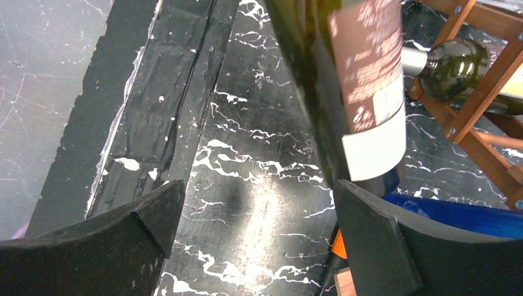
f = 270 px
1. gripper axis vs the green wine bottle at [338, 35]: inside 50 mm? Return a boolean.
false
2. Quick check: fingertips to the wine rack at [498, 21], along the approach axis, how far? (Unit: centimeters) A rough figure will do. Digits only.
21
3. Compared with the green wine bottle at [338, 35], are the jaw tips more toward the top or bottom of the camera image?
bottom
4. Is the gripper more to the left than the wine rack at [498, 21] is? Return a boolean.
true
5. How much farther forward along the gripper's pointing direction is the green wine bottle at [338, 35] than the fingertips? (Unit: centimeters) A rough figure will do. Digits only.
5
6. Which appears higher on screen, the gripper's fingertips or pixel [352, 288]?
the gripper's fingertips
